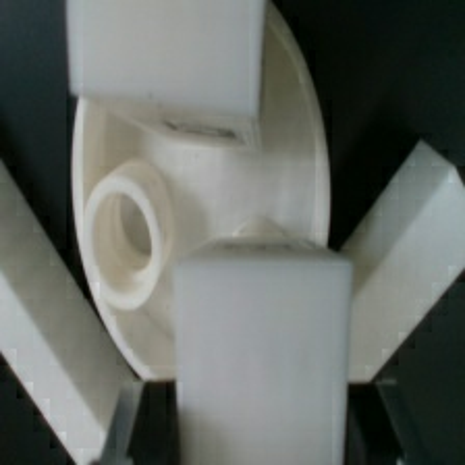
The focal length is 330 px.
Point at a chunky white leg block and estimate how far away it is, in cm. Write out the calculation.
Pixel: (262, 337)
Edges: (177, 351), (345, 351)
Size in pixels = 345 − 177 = 168 px
Physical size ≈ 3.6 cm
Distance from the camera = focal length × physical size / size in pixels = 330 × 3.6 / 168 = 7.1 cm
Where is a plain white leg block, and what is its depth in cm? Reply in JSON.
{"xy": [409, 248], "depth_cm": 11.6}
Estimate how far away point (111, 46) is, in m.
0.065
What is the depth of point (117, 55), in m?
0.065
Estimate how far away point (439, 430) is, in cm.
16.3
